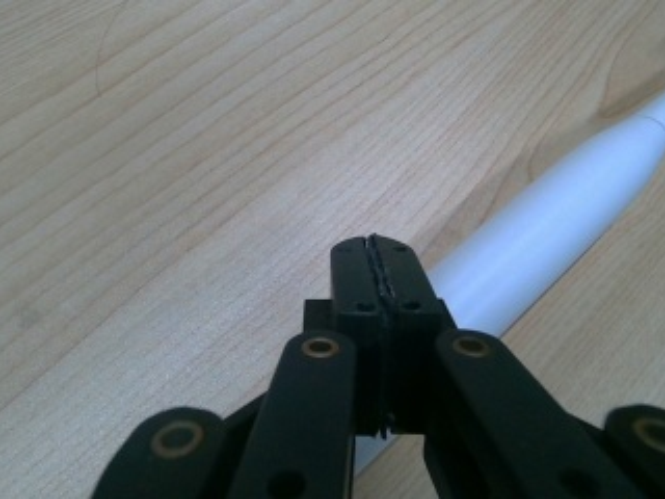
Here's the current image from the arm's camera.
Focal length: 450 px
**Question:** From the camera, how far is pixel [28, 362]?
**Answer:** About 119 millimeters

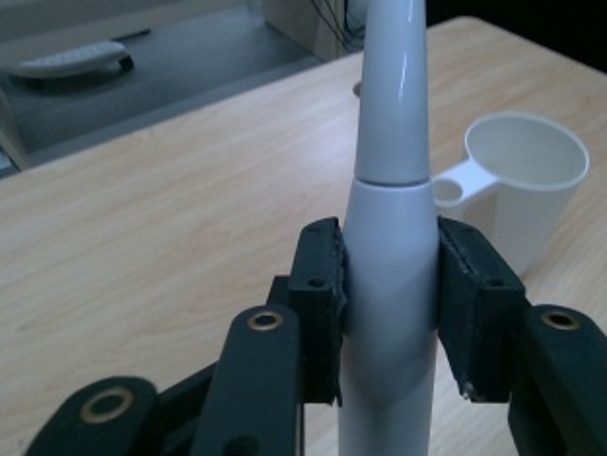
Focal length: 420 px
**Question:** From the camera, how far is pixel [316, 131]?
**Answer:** About 436 millimeters

